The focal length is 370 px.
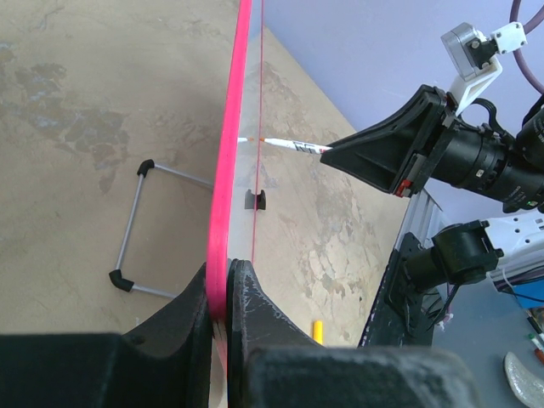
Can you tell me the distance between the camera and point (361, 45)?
78.5 centimetres

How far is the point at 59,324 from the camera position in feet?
0.966

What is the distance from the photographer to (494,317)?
802 millimetres

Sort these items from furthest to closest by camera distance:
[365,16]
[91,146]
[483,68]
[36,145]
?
[365,16] → [91,146] → [36,145] → [483,68]

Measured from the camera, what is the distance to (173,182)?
0.441 metres

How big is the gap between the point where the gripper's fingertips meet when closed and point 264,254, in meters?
0.338

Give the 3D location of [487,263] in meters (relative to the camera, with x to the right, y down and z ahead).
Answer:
(0.313, 0.087, 0.548)

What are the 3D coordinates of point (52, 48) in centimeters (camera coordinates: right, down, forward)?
(-26.3, -18.6, 41.8)

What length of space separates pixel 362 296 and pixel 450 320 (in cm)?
23.0

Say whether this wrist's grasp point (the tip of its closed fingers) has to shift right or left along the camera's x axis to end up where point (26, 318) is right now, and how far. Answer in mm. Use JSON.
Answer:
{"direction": "left", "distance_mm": 183}

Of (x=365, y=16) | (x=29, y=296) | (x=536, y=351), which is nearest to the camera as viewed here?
(x=29, y=296)

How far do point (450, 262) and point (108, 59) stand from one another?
0.573 meters

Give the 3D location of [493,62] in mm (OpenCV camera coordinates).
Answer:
(185, -119, 318)

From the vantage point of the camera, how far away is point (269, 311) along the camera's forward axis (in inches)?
3.65

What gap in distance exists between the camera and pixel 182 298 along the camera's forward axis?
0.317 feet

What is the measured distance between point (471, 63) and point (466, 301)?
58.1 cm

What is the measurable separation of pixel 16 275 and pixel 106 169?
0.144m

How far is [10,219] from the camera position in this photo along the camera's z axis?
30.6 cm

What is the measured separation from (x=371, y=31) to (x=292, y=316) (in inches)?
23.85

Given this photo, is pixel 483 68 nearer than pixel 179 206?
Yes

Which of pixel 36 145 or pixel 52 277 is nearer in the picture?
pixel 52 277

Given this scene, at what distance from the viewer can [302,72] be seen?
0.801m

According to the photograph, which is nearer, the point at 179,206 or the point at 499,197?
the point at 499,197

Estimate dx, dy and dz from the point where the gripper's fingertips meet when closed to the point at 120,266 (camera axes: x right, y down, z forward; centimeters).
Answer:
(-13.3, 3.5, 20.3)

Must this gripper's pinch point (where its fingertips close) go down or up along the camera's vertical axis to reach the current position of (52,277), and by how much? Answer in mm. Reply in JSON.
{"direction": "down", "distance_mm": 38}

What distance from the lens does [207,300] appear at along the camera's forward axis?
0.101 m

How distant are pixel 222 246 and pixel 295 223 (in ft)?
1.476
